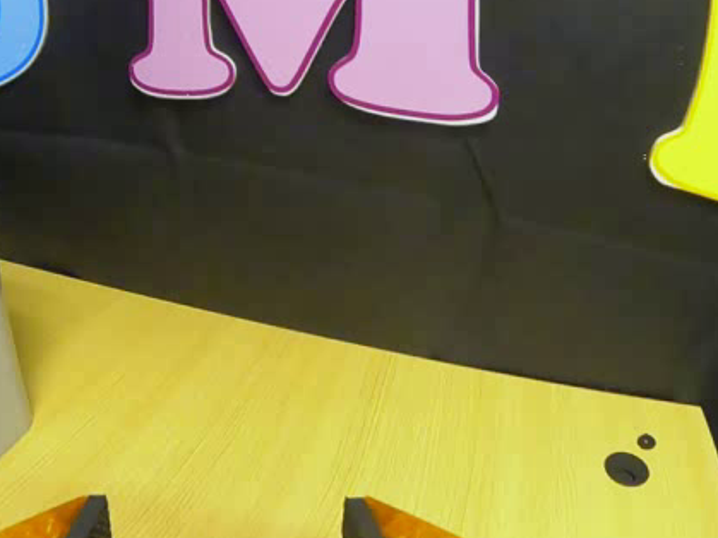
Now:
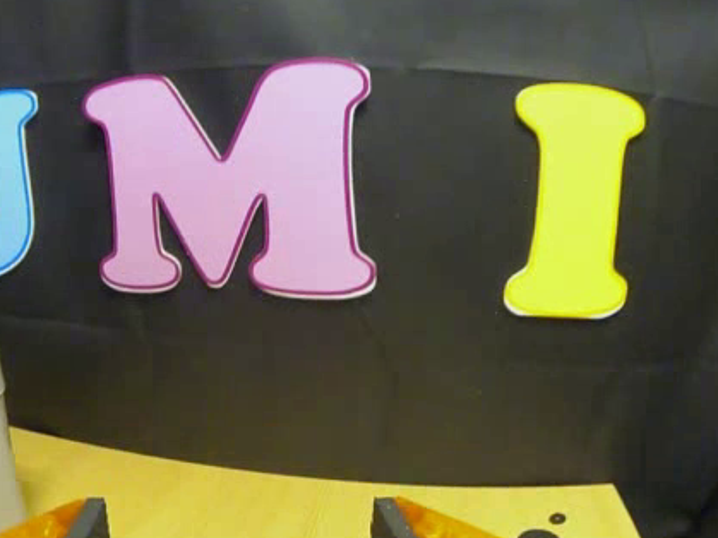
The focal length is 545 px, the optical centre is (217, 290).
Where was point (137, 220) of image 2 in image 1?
[181, 9]
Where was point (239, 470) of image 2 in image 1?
[287, 332]
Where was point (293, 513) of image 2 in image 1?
[349, 397]
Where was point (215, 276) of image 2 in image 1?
[281, 82]
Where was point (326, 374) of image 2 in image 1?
[413, 224]
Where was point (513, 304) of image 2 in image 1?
[658, 168]
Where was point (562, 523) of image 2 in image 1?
[651, 448]
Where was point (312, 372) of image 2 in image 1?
[396, 220]
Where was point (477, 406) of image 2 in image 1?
[586, 290]
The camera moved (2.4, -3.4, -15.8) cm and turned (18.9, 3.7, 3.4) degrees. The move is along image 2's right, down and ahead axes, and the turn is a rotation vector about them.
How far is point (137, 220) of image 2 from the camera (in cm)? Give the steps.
Same point in image 1: (181, 9)
Lens distortion: too large to triangulate
Depth ≈ 71.1 cm
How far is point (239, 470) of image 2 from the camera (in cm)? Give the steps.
Same point in image 1: (287, 332)
Lens distortion: too large to triangulate
Depth ≈ 80.6 cm
